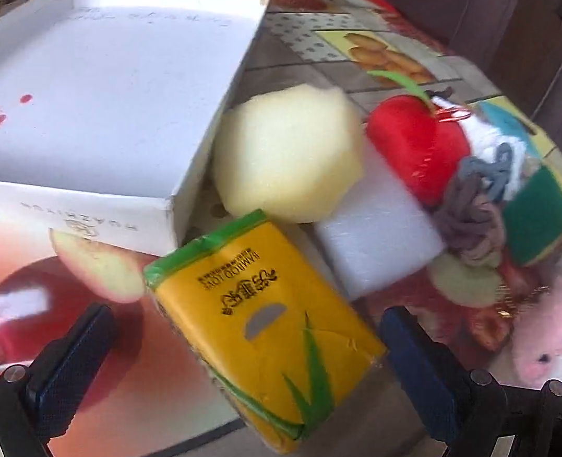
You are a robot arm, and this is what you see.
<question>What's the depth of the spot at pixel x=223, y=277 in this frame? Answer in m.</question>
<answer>0.096 m.</answer>
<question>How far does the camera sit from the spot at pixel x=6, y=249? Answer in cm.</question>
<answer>11.0 cm.</answer>
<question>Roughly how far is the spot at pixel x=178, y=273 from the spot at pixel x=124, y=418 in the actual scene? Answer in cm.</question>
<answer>5.9 cm.</answer>
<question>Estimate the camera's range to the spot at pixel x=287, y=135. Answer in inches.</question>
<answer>4.8 in.</answer>
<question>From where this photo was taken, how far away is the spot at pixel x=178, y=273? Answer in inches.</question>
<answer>3.6 in.</answer>
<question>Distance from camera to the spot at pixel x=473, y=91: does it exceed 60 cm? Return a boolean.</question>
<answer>False</answer>
